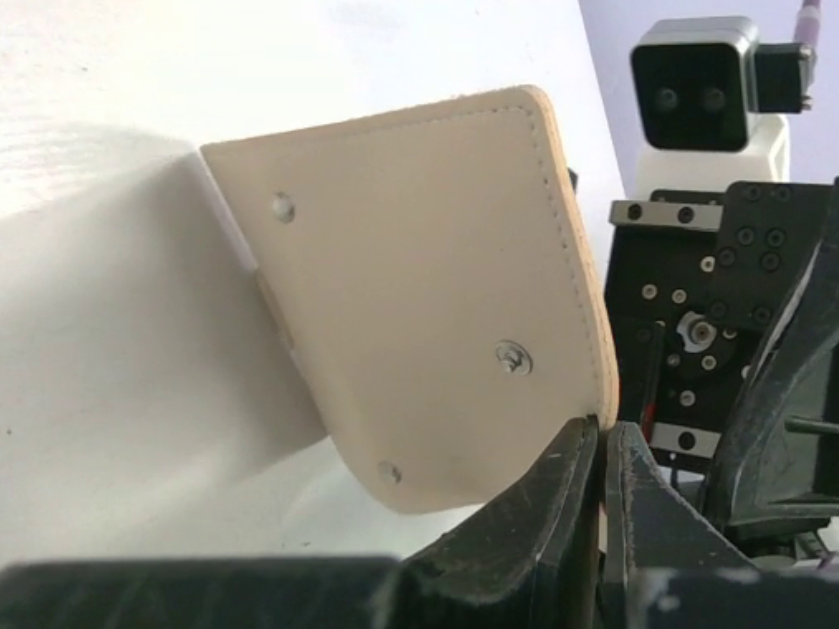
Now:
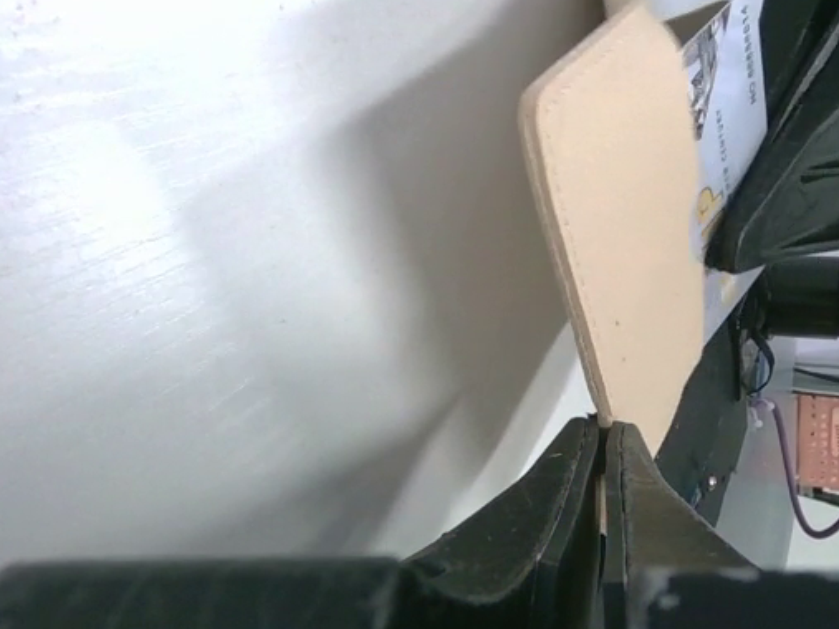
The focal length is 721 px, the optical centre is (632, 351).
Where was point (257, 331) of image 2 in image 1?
out of view
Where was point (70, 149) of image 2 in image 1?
out of view
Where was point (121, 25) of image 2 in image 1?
out of view
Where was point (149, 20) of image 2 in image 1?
out of view
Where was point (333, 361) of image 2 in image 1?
out of view
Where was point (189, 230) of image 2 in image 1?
out of view
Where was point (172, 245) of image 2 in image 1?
out of view
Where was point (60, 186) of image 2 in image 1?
out of view
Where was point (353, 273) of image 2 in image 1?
out of view
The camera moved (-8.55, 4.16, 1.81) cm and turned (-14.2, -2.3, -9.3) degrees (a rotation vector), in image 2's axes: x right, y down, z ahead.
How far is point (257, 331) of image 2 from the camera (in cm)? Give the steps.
Match in image 1: out of view, so can't triangulate
Depth by eye ≈ 11.1 cm
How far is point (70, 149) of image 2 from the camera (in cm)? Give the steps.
Match in image 1: out of view, so can't triangulate
Depth by eye ≈ 8.4 cm
